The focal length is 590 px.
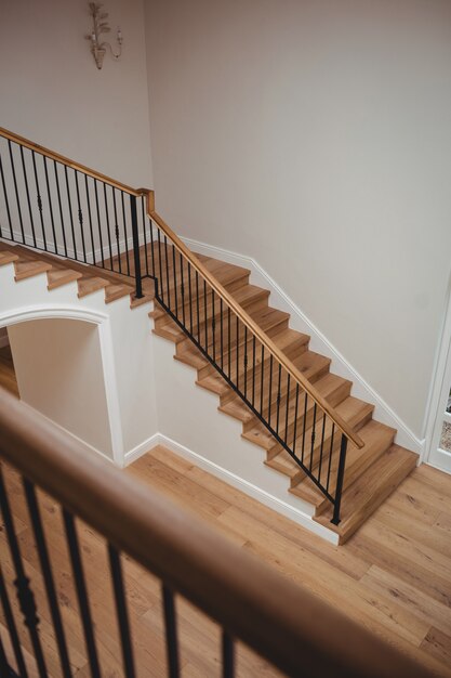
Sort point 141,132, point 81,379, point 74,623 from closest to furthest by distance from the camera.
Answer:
1. point 74,623
2. point 81,379
3. point 141,132

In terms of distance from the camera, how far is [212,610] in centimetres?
65

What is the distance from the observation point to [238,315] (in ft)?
15.6

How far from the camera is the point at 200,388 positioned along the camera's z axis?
18.2 feet

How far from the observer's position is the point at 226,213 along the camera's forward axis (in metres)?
6.68

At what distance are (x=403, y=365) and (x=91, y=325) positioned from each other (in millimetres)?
2976

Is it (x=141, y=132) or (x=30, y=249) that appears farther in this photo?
(x=141, y=132)

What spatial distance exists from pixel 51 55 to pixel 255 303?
10.6 feet

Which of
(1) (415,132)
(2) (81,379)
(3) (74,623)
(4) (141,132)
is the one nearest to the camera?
(3) (74,623)

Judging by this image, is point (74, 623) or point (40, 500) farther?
point (40, 500)

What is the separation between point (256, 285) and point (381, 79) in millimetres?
2512

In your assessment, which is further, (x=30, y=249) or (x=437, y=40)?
(x=30, y=249)

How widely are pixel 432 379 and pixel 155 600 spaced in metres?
3.11

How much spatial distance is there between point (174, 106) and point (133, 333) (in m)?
2.78

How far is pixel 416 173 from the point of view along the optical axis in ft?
16.4

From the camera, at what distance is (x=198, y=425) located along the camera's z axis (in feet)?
19.1

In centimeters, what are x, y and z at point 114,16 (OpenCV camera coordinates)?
(-117, -338, 623)

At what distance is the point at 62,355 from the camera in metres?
6.00

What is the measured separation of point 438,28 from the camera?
179 inches

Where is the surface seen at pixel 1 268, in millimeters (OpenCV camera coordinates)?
(-1675, -530, 4434)

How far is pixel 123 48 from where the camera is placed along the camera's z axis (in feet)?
21.2

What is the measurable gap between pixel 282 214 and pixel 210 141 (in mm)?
1218

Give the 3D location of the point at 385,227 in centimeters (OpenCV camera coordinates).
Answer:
(145, -101, 538)
